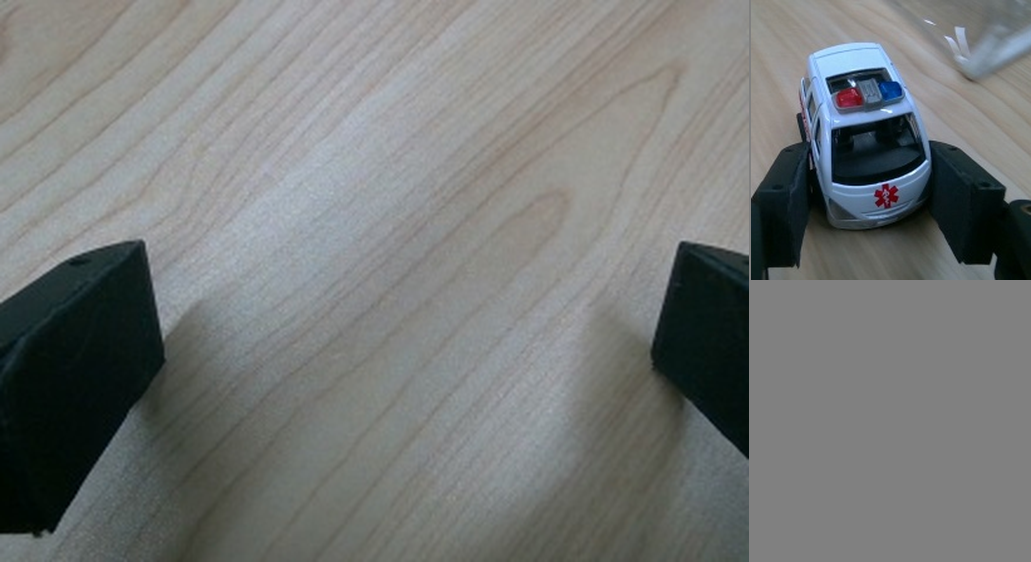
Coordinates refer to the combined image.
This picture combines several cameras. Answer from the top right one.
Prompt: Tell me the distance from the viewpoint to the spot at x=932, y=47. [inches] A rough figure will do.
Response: 6in

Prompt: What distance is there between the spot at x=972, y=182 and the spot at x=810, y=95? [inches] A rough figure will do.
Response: 2in

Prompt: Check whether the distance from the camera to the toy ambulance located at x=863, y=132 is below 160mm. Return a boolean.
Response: true

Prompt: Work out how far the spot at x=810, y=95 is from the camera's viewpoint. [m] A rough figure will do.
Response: 0.09m

